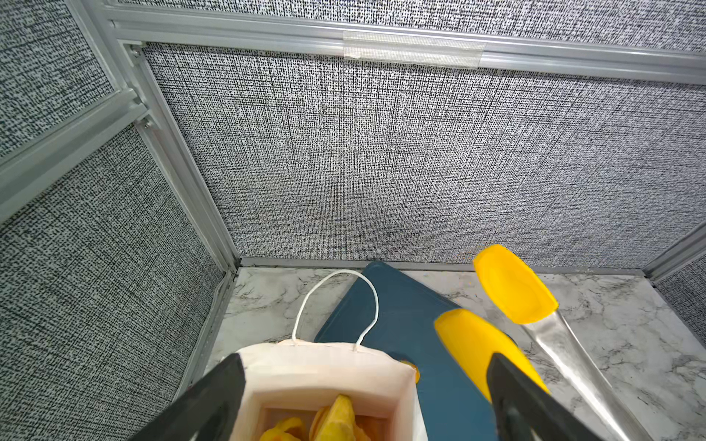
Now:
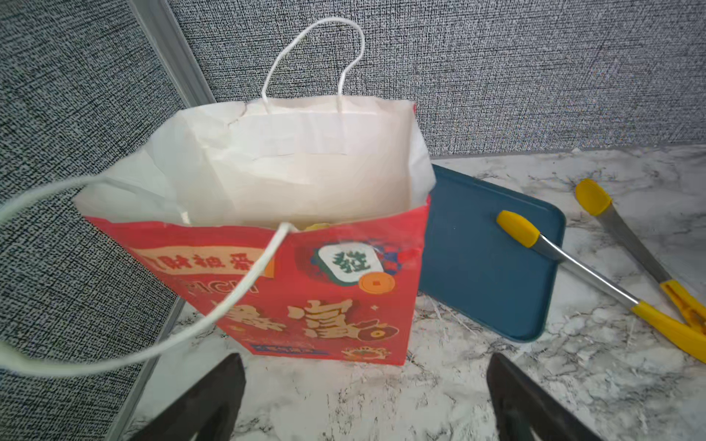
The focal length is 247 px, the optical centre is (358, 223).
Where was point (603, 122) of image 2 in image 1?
[551, 249]
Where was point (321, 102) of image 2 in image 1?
[340, 341]
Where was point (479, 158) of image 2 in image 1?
[453, 273]
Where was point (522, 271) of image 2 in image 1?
[483, 404]
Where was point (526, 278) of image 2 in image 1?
[486, 413]
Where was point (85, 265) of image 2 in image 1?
[93, 425]
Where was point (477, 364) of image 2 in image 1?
out of view
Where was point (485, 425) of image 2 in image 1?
out of view
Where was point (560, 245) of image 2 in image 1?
hidden
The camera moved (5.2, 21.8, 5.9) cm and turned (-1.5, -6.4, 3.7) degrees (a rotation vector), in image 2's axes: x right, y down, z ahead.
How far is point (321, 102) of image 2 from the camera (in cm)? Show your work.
Same point in image 1: (340, 341)
Lens distortion: small, but non-square pixels can throw off triangulation
Depth by eye ≈ 22.0 cm
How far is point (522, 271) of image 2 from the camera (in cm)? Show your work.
Same point in image 1: (483, 404)
Lens distortion: small, but non-square pixels can throw off triangulation
Depth by eye ≈ 37.4 cm
